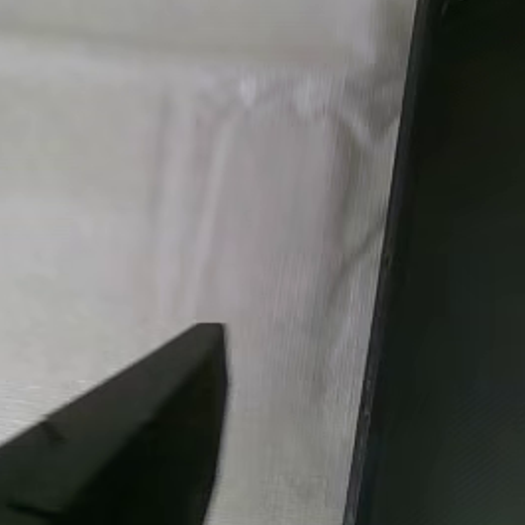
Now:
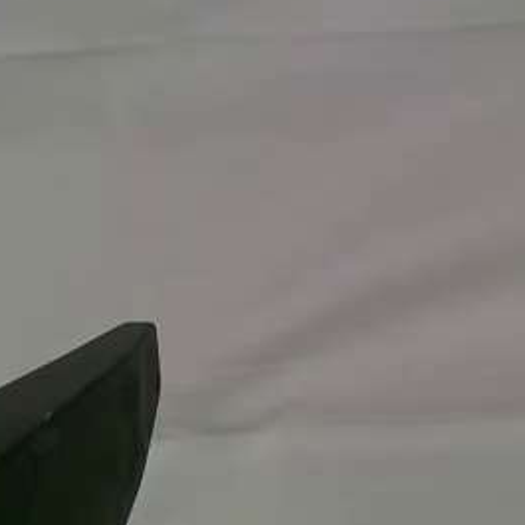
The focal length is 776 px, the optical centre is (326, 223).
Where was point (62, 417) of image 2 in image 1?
on the gripper
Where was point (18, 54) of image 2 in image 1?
out of view
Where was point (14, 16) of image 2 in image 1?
out of view
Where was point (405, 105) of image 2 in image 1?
out of view
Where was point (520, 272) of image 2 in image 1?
out of view
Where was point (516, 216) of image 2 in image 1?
out of view
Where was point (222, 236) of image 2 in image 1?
out of view
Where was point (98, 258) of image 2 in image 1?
out of view
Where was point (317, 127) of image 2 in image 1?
out of view
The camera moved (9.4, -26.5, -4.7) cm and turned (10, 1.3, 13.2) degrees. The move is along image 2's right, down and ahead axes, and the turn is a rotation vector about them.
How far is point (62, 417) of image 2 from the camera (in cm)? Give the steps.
Same point in image 1: it moves with the camera, so can't triangulate
Depth by eye: about 7.6 cm
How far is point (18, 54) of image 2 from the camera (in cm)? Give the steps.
Same point in image 1: out of view, so can't triangulate
Depth by eye: about 37.8 cm
